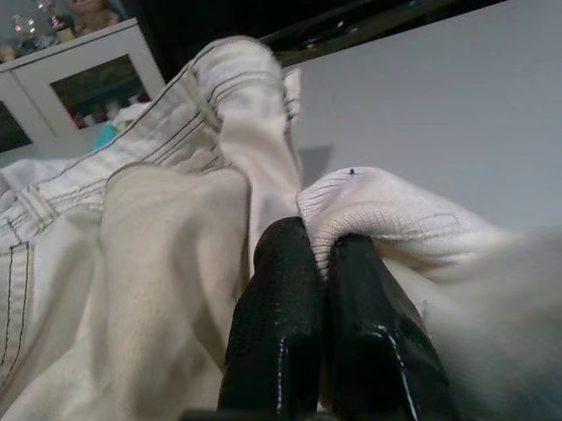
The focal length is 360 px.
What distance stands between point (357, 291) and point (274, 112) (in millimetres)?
130

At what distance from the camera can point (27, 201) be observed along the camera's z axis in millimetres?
222

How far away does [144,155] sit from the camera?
0.230 metres

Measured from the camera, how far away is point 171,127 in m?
0.219

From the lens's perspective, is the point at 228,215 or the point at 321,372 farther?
the point at 228,215

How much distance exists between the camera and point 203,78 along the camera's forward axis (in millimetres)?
198

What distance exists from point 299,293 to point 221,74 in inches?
6.14

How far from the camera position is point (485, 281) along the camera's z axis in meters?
0.083

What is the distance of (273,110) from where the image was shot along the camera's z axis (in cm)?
17.8

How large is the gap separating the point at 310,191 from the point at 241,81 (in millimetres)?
111

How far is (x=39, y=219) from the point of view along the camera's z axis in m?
0.215

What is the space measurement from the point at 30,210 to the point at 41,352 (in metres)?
0.128

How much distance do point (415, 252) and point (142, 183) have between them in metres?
0.136

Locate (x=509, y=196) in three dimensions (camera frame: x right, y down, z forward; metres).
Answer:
(0.130, -0.005, 0.201)

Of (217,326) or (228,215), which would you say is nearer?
(217,326)

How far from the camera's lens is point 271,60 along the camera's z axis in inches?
7.49

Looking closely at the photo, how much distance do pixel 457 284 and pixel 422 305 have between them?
11 millimetres

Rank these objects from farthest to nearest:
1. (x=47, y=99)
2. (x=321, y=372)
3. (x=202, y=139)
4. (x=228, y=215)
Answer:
1. (x=47, y=99)
2. (x=202, y=139)
3. (x=228, y=215)
4. (x=321, y=372)

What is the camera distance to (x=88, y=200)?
0.705 feet

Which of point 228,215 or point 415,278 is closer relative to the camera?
point 415,278

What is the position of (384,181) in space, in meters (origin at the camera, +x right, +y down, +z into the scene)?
(0.027, -0.006, 0.093)

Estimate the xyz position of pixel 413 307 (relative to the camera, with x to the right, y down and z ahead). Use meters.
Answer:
(0.024, 0.019, 0.065)

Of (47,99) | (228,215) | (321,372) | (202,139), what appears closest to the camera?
(321,372)
